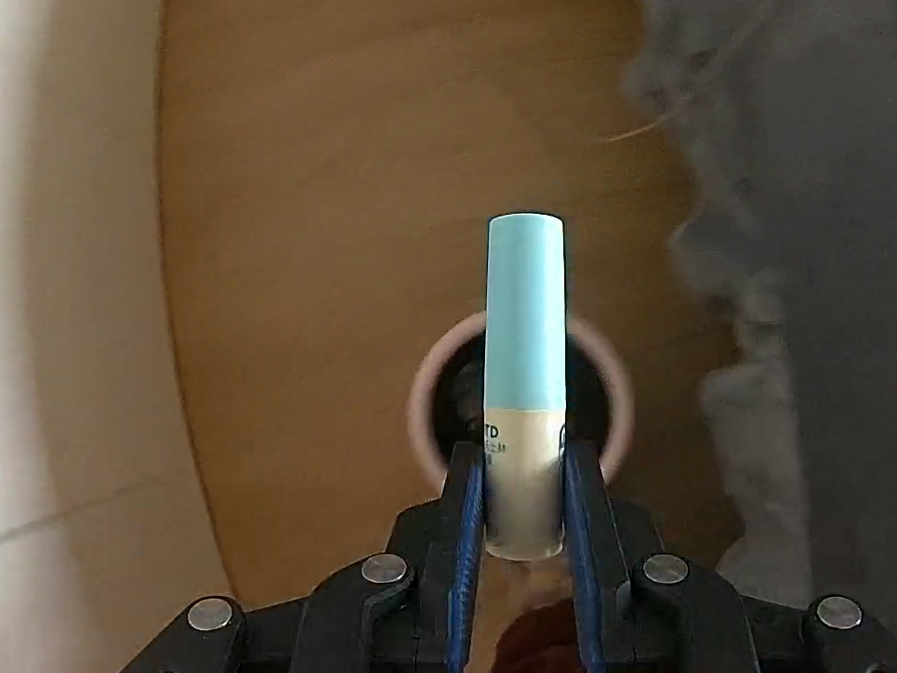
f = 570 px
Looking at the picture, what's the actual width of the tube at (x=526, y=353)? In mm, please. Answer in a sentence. From the image, the width of the tube at (x=526, y=353) is estimated at 17 mm.
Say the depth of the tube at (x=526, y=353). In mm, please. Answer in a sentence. From where the picture was taken, the tube at (x=526, y=353) is about 113 mm away.
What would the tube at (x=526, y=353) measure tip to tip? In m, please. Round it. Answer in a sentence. At its longest, the tube at (x=526, y=353) measures roughly 0.07 m.
